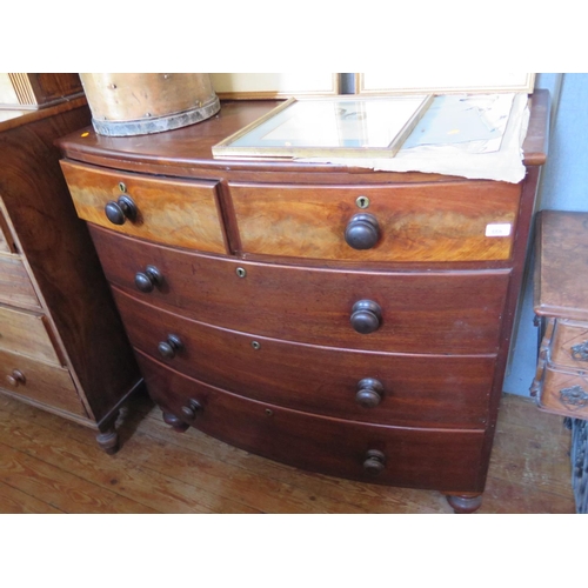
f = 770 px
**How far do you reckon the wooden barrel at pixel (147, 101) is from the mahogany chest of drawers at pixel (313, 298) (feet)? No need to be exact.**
around 2 ft

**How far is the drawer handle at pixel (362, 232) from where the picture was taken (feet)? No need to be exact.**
around 4 ft

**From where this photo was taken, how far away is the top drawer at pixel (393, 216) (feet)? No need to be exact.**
around 4 ft

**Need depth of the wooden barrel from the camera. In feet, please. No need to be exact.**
around 5 ft

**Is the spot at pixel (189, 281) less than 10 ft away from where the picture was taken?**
yes

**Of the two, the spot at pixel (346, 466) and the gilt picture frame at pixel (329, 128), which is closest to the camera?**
the gilt picture frame at pixel (329, 128)

